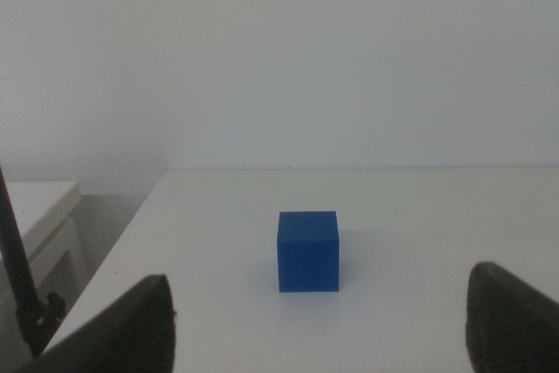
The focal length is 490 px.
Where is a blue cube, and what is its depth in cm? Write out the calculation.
Position in the image: (307, 228)
Edge pixels: (308, 211), (308, 291)
Size in pixels = 291 − 211 = 80 px
Actual size ≈ 6.9 cm
Distance = focal length × actual size ÷ size in pixels = 490 × 6.9 ÷ 80 = 42.3 cm
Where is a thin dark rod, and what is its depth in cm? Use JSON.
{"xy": [23, 278], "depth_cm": 46.6}
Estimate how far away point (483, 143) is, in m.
0.638
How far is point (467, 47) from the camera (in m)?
0.585
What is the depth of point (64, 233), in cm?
61.0
